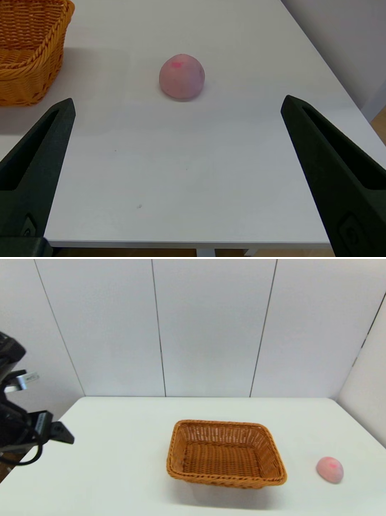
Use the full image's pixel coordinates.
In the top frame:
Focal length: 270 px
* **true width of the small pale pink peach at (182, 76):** 6 cm
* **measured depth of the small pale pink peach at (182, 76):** 36 cm
